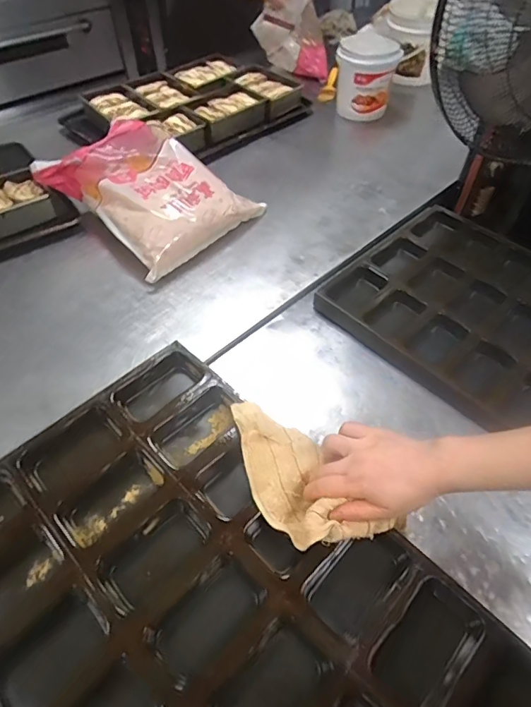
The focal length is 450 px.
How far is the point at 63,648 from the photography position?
0.453 m

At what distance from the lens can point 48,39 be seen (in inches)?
86.57

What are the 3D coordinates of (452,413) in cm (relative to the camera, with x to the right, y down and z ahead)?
(28.3, 9.1, 68.0)

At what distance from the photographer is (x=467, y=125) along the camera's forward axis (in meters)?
0.829

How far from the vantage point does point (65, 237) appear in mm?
877

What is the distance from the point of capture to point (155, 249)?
0.809 metres

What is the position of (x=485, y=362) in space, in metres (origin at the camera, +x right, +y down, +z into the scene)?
(0.364, 0.015, 0.745)

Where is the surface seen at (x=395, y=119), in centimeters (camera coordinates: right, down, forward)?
(32.7, -58.8, 112.9)

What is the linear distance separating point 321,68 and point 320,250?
0.733 metres

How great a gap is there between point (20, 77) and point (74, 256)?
2063 mm

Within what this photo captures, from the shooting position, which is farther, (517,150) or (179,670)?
(517,150)

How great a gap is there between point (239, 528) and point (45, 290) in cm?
56.3

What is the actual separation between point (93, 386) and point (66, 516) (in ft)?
0.747

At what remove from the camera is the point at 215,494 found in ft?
1.766

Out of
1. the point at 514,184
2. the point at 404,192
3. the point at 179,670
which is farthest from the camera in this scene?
the point at 514,184

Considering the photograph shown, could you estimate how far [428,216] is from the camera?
3.050ft

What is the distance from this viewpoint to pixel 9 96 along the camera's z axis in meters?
2.292

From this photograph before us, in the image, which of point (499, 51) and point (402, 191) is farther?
point (402, 191)

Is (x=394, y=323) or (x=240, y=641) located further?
(x=394, y=323)

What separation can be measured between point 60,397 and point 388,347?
0.523 metres

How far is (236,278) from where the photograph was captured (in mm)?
851

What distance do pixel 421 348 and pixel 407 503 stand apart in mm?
398

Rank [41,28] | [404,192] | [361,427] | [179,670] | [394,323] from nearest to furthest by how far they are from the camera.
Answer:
[179,670]
[361,427]
[394,323]
[404,192]
[41,28]
